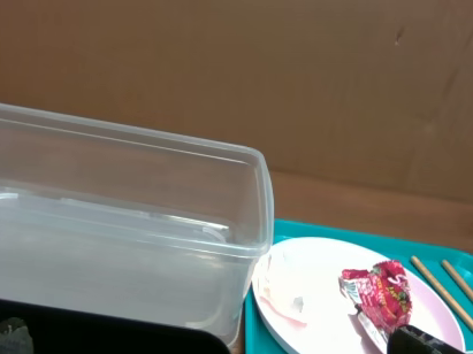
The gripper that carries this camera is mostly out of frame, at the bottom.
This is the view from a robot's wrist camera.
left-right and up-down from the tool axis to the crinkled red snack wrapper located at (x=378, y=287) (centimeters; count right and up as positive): 15.2, -14.3
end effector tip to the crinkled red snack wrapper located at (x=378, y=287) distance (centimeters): 29.2
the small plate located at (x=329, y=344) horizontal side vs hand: right
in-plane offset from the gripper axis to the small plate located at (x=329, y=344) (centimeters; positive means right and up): 9.8, -16.5
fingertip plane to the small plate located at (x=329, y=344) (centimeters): 15.7
